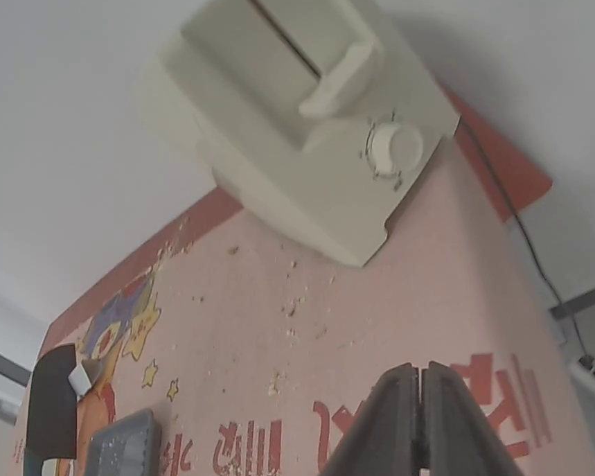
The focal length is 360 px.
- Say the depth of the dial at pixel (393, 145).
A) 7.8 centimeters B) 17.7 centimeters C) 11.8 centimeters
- B)
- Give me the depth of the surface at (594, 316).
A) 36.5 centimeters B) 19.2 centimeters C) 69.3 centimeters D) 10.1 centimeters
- C)
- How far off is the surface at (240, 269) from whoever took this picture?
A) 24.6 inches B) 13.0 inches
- B)
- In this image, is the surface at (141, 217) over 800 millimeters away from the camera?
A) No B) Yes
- A)
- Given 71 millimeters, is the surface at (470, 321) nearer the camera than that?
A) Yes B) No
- B)
